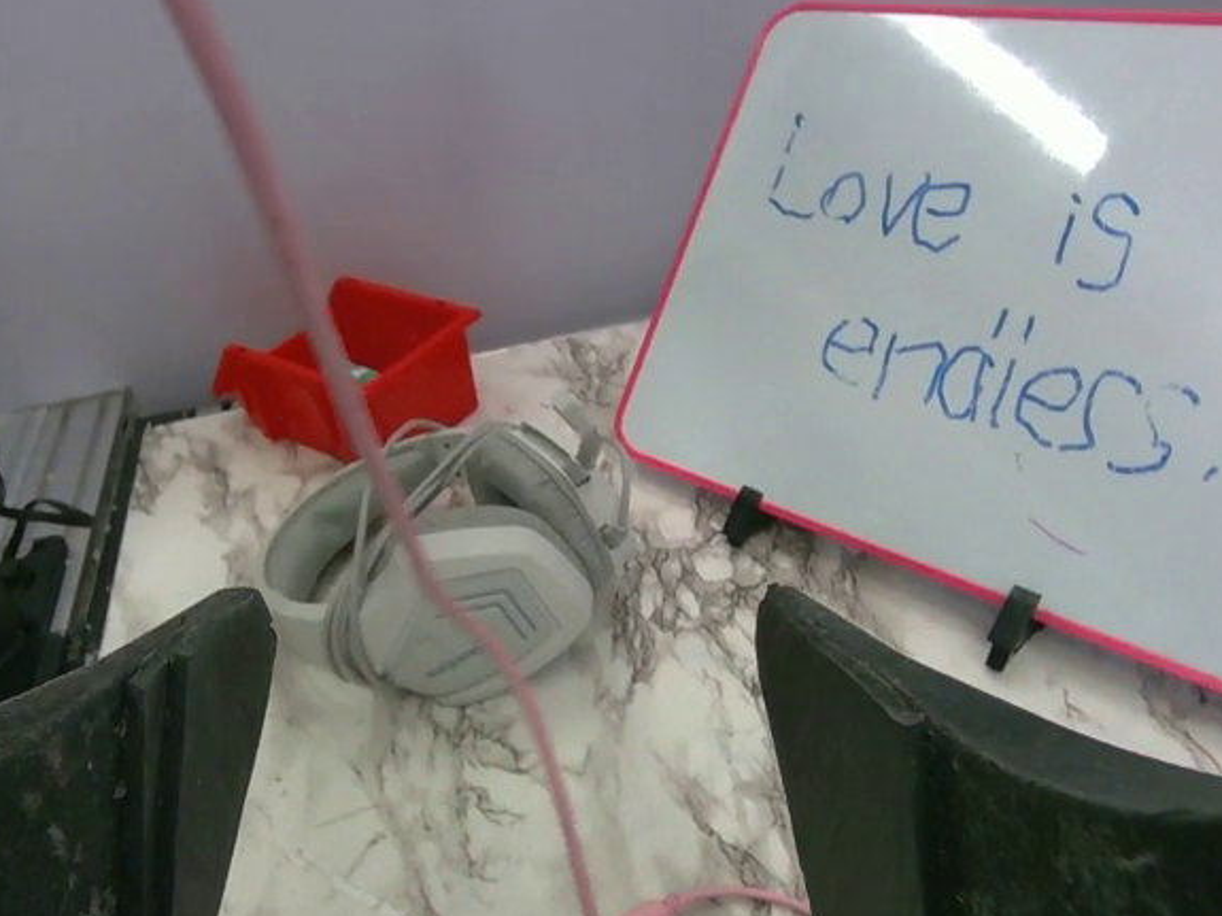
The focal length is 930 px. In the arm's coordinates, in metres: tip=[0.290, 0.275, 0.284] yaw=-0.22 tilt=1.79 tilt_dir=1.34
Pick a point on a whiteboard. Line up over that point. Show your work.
Whiteboard: pixel (1042, 341)
Where the gripper would land: below the picture
Gap right in the picture ≈ 0.246 m
Gap up in the picture ≈ 0.306 m
Picture right, in the arm's axes = (cos(yaw), sin(yaw)) = (cos(-0.22), sin(-0.22)) = (0.976, -0.218)
Picture up, in the arm's axes = (-sin(yaw), cos(yaw)) = (0.218, 0.976)
Move = gap right * picture right + gap up * picture up = 0.246 * (0.976, -0.218) + 0.306 * (0.218, 0.976) = (0.307, 0.245) m
Goal = tip + move = (0.290, 0.275) + (0.307, 0.245) = (0.597, 0.520) m
Distance to move = sqrt(0.307^2 + 0.245^2) = 0.393 m
Lined up already (within 0.02 m)? 0.393 >= 0.02, so no
